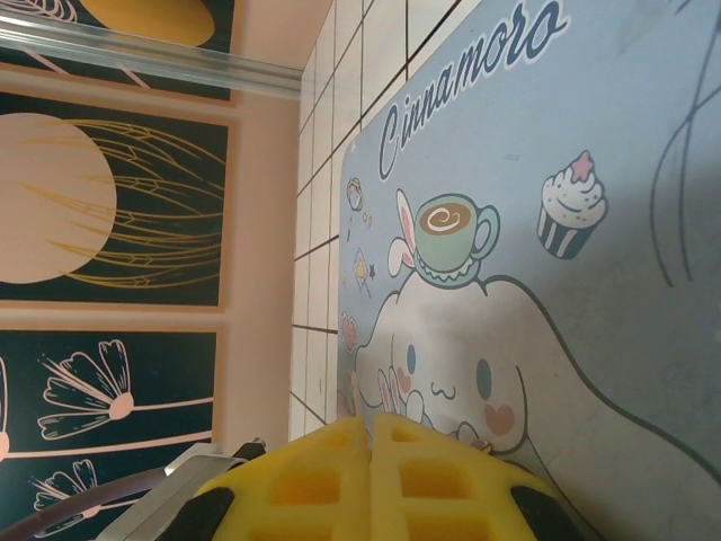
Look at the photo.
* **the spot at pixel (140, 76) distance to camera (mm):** 714
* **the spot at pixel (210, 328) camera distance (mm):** 719
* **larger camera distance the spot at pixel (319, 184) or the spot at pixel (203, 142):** spot at pixel (203, 142)
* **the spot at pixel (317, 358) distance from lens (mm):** 532
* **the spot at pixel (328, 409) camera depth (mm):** 474
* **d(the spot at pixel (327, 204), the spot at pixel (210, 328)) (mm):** 331
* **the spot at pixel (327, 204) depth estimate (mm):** 521
